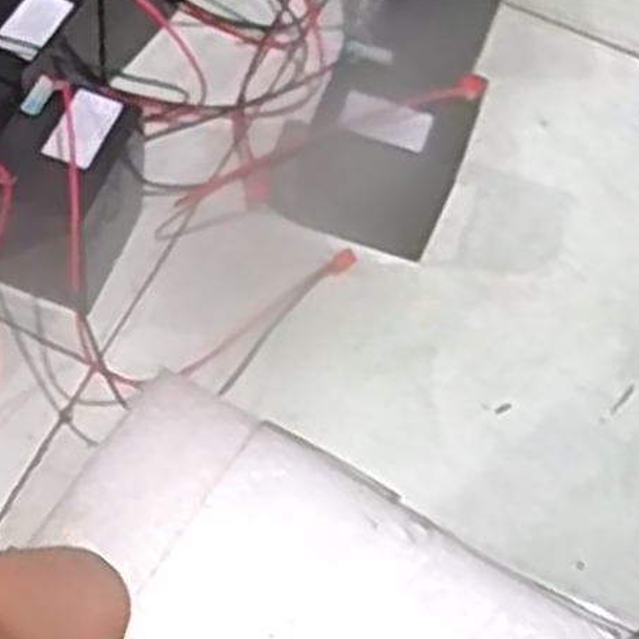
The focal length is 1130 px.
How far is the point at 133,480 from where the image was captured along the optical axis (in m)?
0.326

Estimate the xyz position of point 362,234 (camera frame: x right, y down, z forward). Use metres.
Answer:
(0.025, -0.052, 0.752)

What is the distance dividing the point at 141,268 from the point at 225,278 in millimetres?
55

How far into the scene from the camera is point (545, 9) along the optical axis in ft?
2.919

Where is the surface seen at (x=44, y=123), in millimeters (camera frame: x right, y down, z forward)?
(-161, -114, 669)

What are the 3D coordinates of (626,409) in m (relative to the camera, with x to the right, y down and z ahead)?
(0.186, 0.058, 0.730)

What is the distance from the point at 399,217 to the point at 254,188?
0.104 meters

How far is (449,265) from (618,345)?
0.381 ft

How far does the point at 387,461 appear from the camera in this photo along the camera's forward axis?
27.27 inches

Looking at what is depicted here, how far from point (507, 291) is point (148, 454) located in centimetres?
46.4

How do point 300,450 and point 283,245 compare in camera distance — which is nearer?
point 300,450

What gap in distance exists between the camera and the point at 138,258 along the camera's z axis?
74.4 centimetres

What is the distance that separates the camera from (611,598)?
2.190 feet

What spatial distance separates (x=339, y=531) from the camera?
329mm

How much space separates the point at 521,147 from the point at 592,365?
0.519 ft

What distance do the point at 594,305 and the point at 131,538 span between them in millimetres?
503

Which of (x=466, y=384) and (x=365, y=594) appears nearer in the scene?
(x=365, y=594)

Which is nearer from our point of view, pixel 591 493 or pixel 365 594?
pixel 365 594

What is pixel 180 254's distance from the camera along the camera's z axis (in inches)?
29.59

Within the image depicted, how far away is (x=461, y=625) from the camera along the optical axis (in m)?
0.321

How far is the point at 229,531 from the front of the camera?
1.058 ft
